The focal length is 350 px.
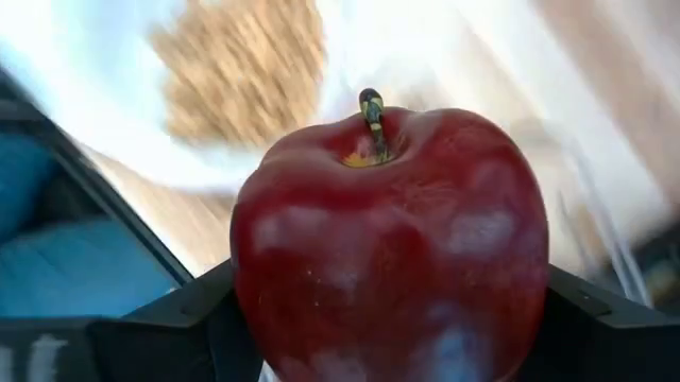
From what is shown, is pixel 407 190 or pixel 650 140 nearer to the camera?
pixel 407 190

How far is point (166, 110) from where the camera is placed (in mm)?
242

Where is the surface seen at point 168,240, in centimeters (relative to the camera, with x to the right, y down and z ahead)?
(-15.5, 4.2, 30.2)

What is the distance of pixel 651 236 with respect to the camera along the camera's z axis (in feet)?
0.958

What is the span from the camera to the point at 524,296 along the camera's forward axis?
0.065 m

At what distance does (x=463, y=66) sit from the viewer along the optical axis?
27.4cm

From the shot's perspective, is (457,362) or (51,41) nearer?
(457,362)

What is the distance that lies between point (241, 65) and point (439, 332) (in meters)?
0.223

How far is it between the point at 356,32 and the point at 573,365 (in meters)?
0.264

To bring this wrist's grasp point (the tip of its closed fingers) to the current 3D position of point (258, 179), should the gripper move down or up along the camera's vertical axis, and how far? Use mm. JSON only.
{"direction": "up", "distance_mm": 21}

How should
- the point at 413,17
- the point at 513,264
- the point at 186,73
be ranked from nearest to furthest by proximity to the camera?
the point at 513,264 < the point at 186,73 < the point at 413,17

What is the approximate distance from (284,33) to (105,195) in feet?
0.695

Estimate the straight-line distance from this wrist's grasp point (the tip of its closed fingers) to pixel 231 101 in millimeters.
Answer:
177

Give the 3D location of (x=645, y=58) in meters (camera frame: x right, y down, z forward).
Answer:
(0.241, -0.107, 0.269)

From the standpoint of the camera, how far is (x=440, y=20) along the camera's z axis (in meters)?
0.269

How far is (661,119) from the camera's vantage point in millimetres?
276

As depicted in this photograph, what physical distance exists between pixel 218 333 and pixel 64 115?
31.9 cm

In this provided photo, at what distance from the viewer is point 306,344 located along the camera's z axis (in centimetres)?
6.7

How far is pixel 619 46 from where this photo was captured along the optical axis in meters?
0.268

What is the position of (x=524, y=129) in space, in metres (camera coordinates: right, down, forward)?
(0.150, -0.053, 0.280)

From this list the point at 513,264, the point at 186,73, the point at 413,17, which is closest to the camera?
the point at 513,264

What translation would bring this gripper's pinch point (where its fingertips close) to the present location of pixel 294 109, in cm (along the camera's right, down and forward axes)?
(-4.4, -7.8, 13.3)

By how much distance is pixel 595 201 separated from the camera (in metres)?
0.289

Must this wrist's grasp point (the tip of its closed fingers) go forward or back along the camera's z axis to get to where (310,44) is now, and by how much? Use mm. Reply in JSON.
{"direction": "forward", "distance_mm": 129}

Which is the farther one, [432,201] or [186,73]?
[186,73]

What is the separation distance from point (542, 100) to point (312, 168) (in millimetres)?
275

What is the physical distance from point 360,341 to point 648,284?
1.181ft
